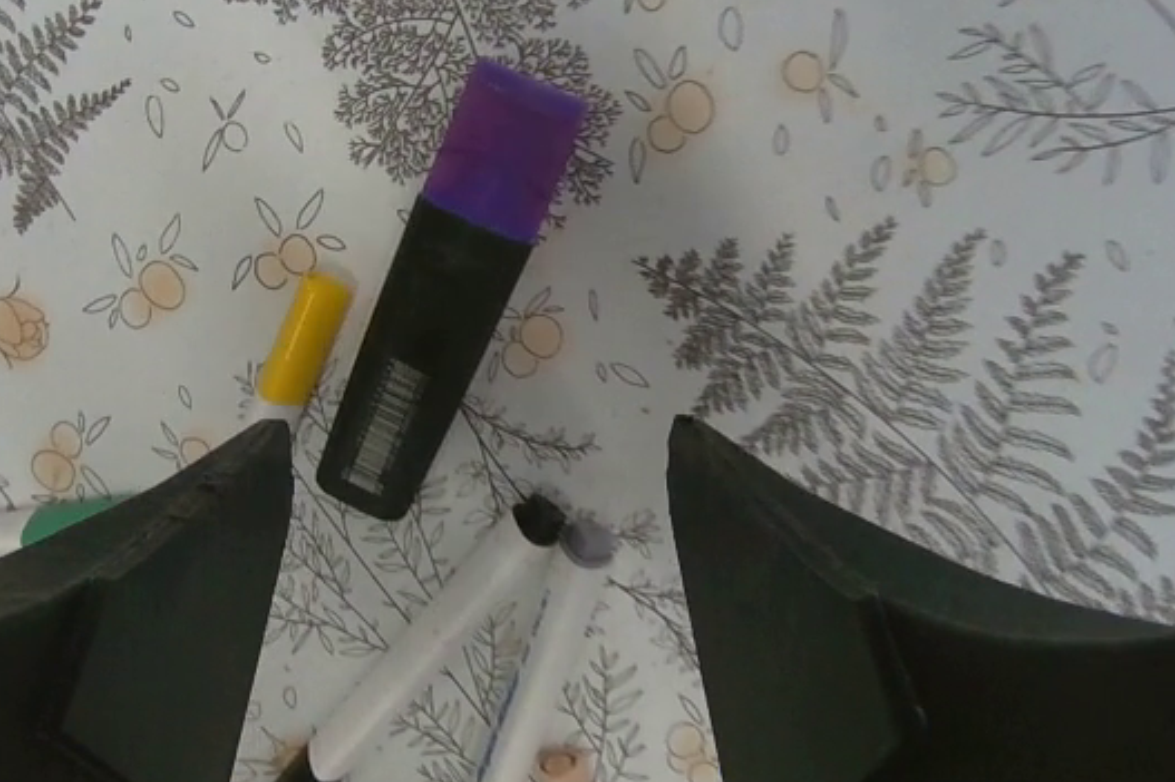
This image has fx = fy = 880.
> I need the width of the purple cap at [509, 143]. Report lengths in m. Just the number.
0.025
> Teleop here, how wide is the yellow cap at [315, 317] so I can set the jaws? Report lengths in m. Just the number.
0.013
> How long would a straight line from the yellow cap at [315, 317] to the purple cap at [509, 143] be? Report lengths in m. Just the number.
0.061
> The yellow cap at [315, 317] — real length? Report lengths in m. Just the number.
0.033
